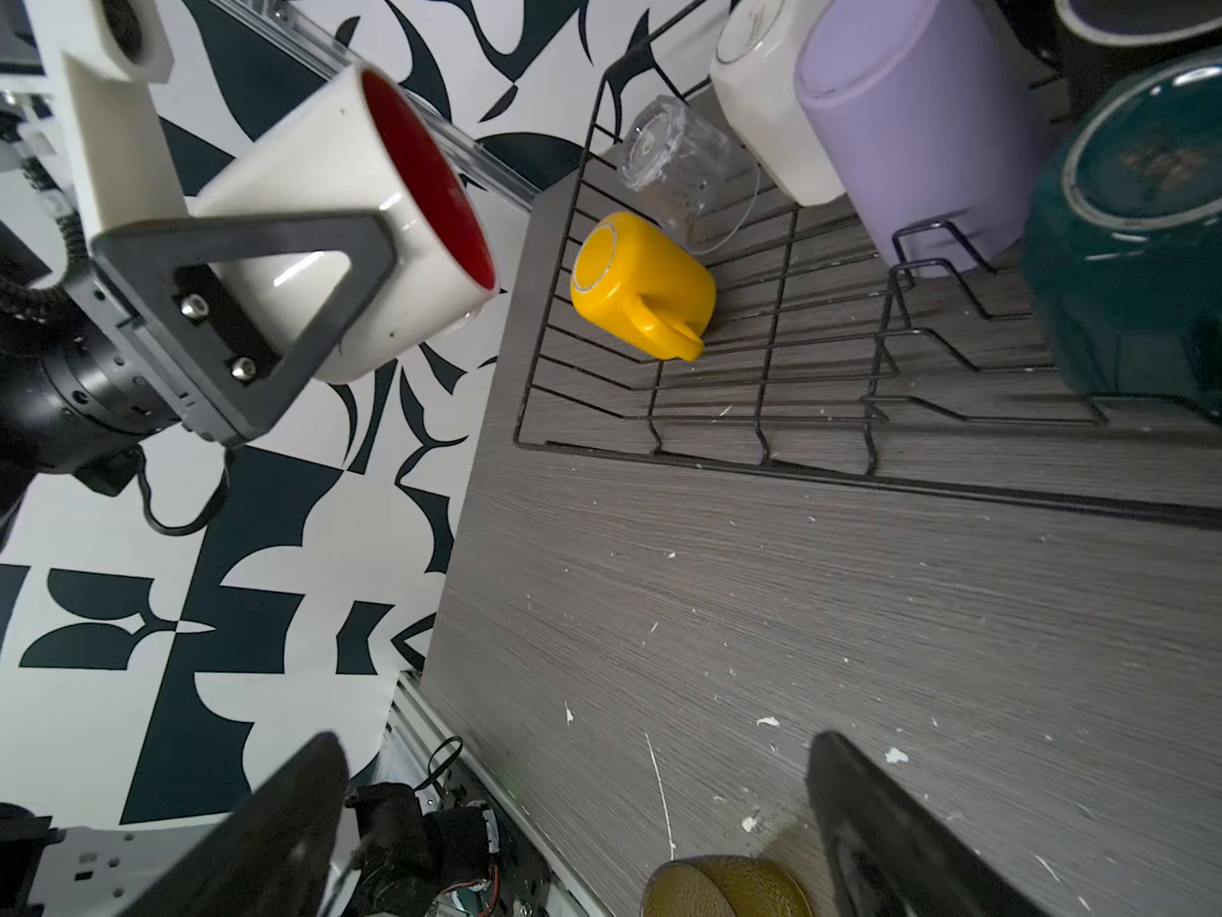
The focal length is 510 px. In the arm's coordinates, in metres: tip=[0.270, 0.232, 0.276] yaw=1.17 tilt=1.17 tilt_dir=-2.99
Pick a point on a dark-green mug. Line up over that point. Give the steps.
Dark-green mug: at (1184, 234)
Spot straight below the gripper: (1017, 740)
Gap right in the image ≈ 0.106 m
Gap up in the image ≈ 0.118 m
Image right, in the arm's axes = (cos(yaw), sin(yaw)) = (cos(1.17), sin(1.17)) = (0.390, 0.921)
Image up, in the arm's axes = (-sin(yaw), cos(yaw)) = (-0.921, 0.390)
Move = gap right · image right + gap up · image up = 0.106 · (0.390, 0.921) + 0.118 · (-0.921, 0.390) = (-0.067, 0.144) m
Goal = tip + move = (0.270, 0.232) + (-0.067, 0.144) = (0.203, 0.376) m
Length of the move = √((-0.067)² + 0.144²) = 0.159 m
Already lined up (within 0.02 m)? 0.159 ≥ 0.02, so no
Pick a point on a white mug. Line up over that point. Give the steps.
White mug: at (349, 154)
Spot straight below the gripper: (1017, 740)
Gap right in the image ≈ -0.045 m
Gap up in the image ≈ 0.153 m
Image right, in the arm's axes = (cos(yaw), sin(yaw)) = (cos(1.17), sin(1.17)) = (0.390, 0.921)
Image up, in the arm's axes = (-sin(yaw), cos(yaw)) = (-0.921, 0.390)
Move = gap right · image right + gap up · image up = -0.045 · (0.390, 0.921) + 0.153 · (-0.921, 0.390) = (-0.158, 0.018) m
Goal = tip + move = (0.270, 0.232) + (-0.158, 0.018) = (0.112, 0.250) m
Length of the move = √((-0.158)² + 0.018²) = 0.159 m
Already lined up (within 0.02 m)? 0.159 ≥ 0.02, so no
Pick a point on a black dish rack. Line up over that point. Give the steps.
Black dish rack: at (868, 374)
Spot straight below the gripper: (1017, 740)
Gap right in the image ≈ -0.013 m
Gap up in the image ≈ 0.188 m
Image right, in the arm's axes = (cos(yaw), sin(yaw)) = (cos(1.17), sin(1.17)) = (0.390, 0.921)
Image up, in the arm's axes = (-sin(yaw), cos(yaw)) = (-0.921, 0.390)
Move = gap right · image right + gap up · image up = -0.013 · (0.390, 0.921) + 0.188 · (-0.921, 0.390) = (-0.178, 0.061) m
Goal = tip + move = (0.270, 0.232) + (-0.178, 0.061) = (0.092, 0.293) m
Length of the move = √((-0.178)² + 0.061²) = 0.188 m
Already lined up (within 0.02 m)? 0.188 ≥ 0.02, so no
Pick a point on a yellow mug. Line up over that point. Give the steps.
Yellow mug: at (639, 284)
Spot straight below the gripper: (1017, 740)
Gap right in the image ≈ -0.112 m
Gap up in the image ≈ 0.269 m
Image right, in the arm's axes = (cos(yaw), sin(yaw)) = (cos(1.17), sin(1.17)) = (0.390, 0.921)
Image up, in the arm's axes = (-sin(yaw), cos(yaw)) = (-0.921, 0.390)
Move = gap right · image right + gap up · image up = -0.112 · (0.390, 0.921) + 0.269 · (-0.921, 0.390) = (-0.291, 0.002) m
Goal = tip + move = (0.270, 0.232) + (-0.291, 0.002) = (-0.021, 0.234) m
Length of the move = √((-0.291)² + 0.002²) = 0.291 m
Already lined up (within 0.02 m)? 0.291 ≥ 0.02, so no
